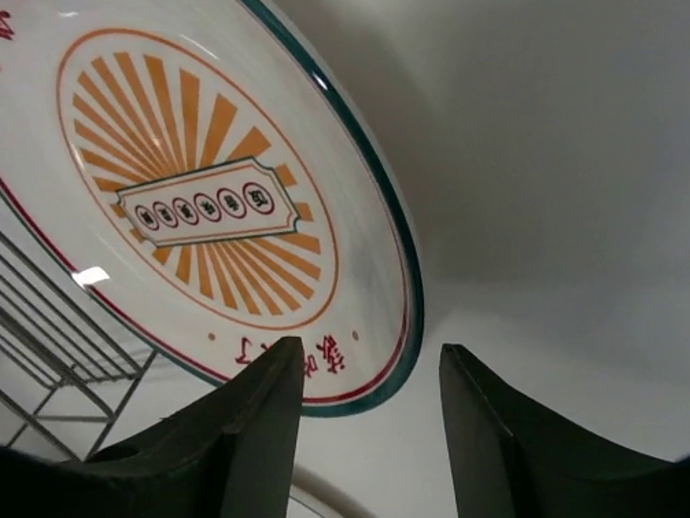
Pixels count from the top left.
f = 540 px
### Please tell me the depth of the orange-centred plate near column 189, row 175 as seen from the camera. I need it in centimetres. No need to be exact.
Approximately 19 cm.

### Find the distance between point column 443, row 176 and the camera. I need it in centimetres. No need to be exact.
Roughly 14 cm from the viewpoint.

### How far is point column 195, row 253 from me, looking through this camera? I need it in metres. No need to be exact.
Depth: 0.22 m.

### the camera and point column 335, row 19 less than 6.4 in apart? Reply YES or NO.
YES

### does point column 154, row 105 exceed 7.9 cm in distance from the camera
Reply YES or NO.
YES

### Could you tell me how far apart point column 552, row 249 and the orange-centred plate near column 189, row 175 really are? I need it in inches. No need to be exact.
Estimated: 5 in.

